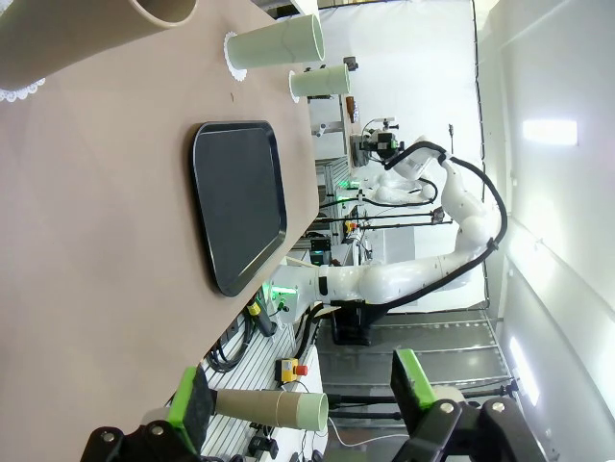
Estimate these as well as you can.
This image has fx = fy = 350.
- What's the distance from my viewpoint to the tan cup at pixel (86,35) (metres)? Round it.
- 0.14m
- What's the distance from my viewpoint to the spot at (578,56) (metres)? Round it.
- 1.68m
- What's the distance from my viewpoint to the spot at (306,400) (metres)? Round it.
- 0.67m
